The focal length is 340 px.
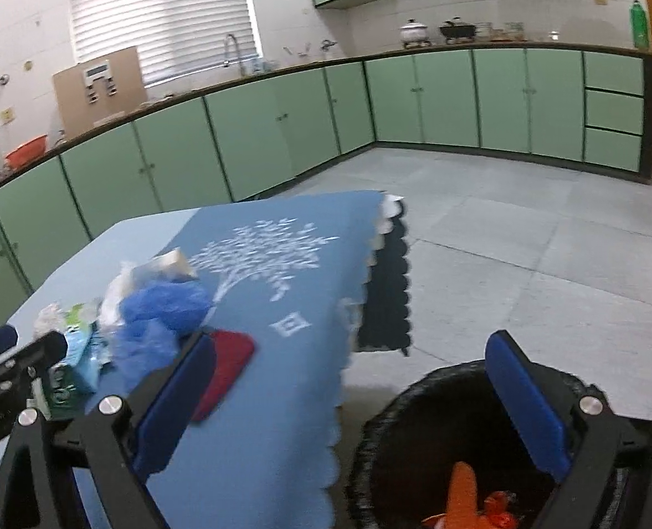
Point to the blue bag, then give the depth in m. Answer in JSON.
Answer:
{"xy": [158, 312], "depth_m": 0.239}

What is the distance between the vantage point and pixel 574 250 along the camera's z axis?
1005mm

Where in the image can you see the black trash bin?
[379,489]

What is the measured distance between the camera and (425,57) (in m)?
1.92

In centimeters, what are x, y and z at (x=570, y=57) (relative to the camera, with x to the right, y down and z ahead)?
(132.3, -112.0, 123.1)

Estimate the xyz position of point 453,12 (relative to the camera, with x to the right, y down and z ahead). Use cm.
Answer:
(95.9, -195.7, 196.5)

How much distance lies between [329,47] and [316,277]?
302.5 centimetres

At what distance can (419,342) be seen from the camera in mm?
885

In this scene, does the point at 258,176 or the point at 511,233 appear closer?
the point at 511,233

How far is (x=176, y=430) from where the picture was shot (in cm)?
8.3

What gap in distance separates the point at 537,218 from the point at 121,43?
8.575ft

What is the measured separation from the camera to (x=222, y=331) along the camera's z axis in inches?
10.82

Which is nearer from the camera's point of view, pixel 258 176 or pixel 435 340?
pixel 435 340

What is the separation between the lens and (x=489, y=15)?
5.848ft

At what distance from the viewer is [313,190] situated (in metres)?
2.06

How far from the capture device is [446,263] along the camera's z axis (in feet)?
3.77

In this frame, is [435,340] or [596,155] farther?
[596,155]

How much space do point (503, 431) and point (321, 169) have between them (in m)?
2.18

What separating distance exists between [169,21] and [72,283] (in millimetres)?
2226
